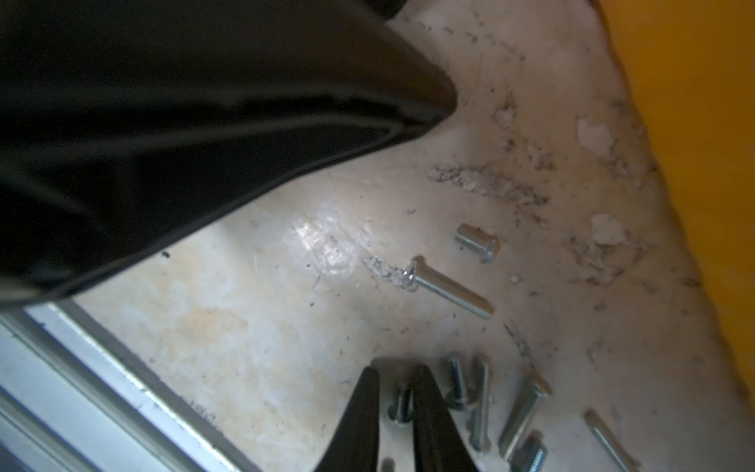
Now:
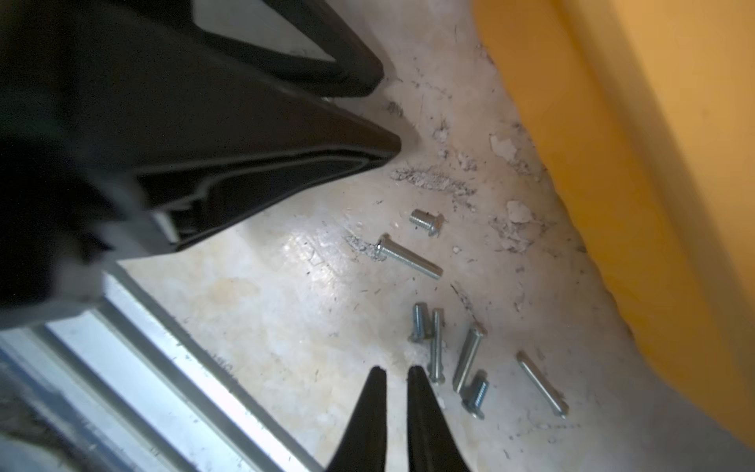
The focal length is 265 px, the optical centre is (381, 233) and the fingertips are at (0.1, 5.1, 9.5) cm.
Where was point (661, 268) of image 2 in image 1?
out of view
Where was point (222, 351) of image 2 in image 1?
[201, 398]
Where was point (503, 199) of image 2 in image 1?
[588, 211]
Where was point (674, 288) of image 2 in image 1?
out of view
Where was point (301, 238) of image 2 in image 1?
[302, 259]
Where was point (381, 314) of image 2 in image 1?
[409, 360]
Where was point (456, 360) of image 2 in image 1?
[505, 419]
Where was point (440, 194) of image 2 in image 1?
[498, 203]
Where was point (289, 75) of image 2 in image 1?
out of view
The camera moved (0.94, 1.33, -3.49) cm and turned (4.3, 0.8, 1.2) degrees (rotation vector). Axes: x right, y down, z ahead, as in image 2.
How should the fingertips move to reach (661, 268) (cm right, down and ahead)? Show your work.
Match in image 1: out of view, so can't triangulate
Estimated depth ≈ 7.8 cm
Right of the camera = (x − centre x) × depth / focal length = (661 − 381) × 7.8 / 265 = 8.2 cm
Down from the camera = (y − centre y) × depth / focal length = (268 − 233) × 7.8 / 265 = 1.0 cm
From the fingertips = (right, down, depth) − fingertips = (8.2, 1.0, 7.8) − (0.1, 5.1, 9.5) = (8.1, -4.1, -1.7) cm
Between the fingers? no
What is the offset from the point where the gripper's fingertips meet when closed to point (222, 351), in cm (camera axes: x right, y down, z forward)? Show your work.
Match in image 1: (201, 398)
Lens distortion: small
Corrected for the turn = (201, 398) rotated by (-4.3, -0.8, -1.2) degrees = (190, 433)
Disparity in y = 433 − 351 = 82 px
Pixels from centre = 433 − 233 = 200 px
Depth = (focal length × move down − pixels from centre × move ahead) / disparity = (265 × 1.33 − 200 × (-3.49)) / 82 = (352.45 − (-698)) / 82 = 1050.45 / 82 = 12.8 cm
Right of the camera ≈ -7.7 cm
Down from the camera ≈ 5.3 cm
From the fingertips = (right, down, depth) − fingertips = (-7.7, 5.3, 12.8) − (0.1, 5.1, 9.5) = (-7.8, 0.2, 3.3) cm
Between the fingers? no
